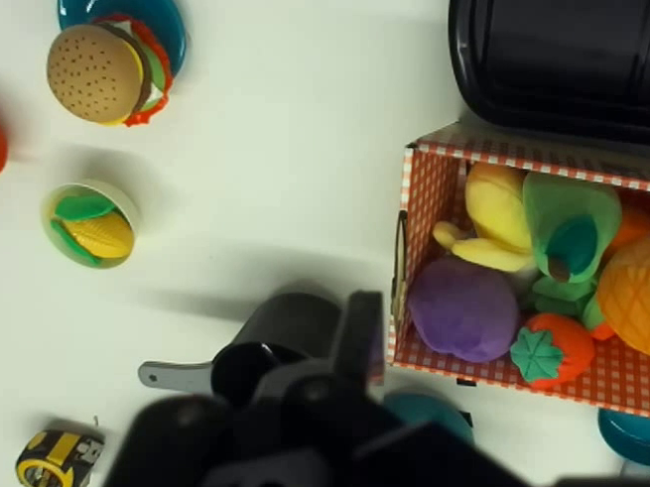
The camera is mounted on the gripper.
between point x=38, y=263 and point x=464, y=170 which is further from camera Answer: point x=38, y=263
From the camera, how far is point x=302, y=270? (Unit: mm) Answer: 639
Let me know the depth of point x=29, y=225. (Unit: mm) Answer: 698
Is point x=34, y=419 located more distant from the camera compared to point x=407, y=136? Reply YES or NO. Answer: YES
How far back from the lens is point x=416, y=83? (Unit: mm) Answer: 518
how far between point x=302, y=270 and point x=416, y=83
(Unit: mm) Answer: 202
